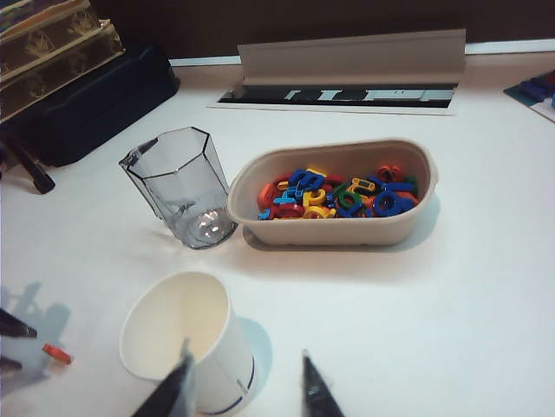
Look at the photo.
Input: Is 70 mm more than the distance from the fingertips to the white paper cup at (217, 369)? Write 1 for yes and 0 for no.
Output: 0
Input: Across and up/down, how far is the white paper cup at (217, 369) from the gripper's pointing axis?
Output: 31 mm left / 120 mm down
